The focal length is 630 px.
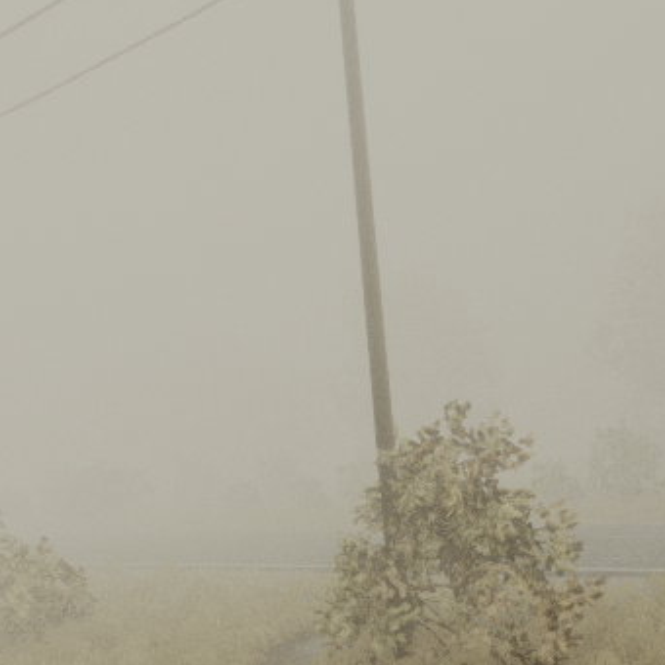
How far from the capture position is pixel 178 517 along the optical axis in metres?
34.7

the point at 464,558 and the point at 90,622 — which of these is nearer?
the point at 464,558

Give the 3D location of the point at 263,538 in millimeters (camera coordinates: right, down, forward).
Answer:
(-2413, 7580, 22467)

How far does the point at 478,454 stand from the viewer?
8.64m

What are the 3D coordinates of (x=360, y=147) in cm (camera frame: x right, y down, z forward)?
(49, -257, 950)

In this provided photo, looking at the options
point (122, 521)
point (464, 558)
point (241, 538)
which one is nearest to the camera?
point (464, 558)

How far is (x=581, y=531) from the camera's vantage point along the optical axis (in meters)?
17.2

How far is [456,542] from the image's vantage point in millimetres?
8126

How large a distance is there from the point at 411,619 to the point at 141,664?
13.2 ft

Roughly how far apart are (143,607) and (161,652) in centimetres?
364

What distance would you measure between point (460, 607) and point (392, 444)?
2.51 m

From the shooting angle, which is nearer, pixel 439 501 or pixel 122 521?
pixel 439 501

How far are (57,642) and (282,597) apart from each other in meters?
3.83

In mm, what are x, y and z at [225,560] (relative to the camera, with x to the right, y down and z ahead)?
(-3129, 6991, 18879)

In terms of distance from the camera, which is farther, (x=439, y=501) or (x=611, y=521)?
(x=611, y=521)

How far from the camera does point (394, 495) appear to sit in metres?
8.35

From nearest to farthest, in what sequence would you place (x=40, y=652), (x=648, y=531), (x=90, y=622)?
1. (x=40, y=652)
2. (x=90, y=622)
3. (x=648, y=531)

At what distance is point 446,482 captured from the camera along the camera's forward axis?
8554 millimetres
